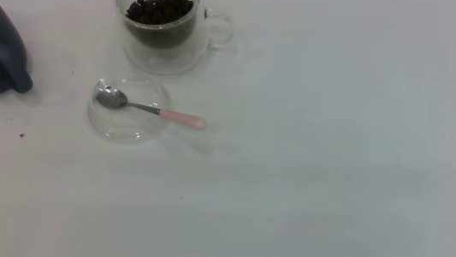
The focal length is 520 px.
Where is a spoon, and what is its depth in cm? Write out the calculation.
Pixel: (111, 98)
Opposite edges: (98, 93), (203, 128)
Size in the image = √((203 - 98)² + (128 - 93)²) = 111 px
True size ≈ 12.3 cm
Depth = focal length · true size / size in the image = 520 · 12.3 / 111 = 57.6 cm
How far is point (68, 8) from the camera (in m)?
0.632
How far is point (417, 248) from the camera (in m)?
0.501
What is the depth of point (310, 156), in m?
0.546
